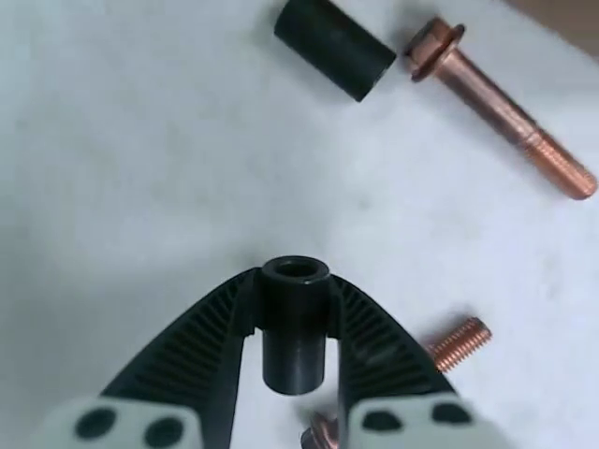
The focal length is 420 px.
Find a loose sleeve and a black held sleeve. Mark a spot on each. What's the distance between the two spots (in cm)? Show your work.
Loose sleeve: at (334, 48), depth ~ 12.3 cm
Black held sleeve: at (295, 327), depth ~ 12.2 cm
Gap across the image ~ 8.2 cm
Depth gap = 12.3 - 12.2 = 0.1 cm
Straight-line distance = sqrt(gap across the image**2 + depth gap**2) = sqrt(8.2**2 + 0.1**2) = 8.2 cm
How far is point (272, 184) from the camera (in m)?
0.143
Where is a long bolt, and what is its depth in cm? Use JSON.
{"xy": [505, 112], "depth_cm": 12.8}
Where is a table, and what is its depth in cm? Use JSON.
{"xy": [141, 140], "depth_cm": 14.2}
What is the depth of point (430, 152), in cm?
14.1
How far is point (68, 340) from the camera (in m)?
0.152
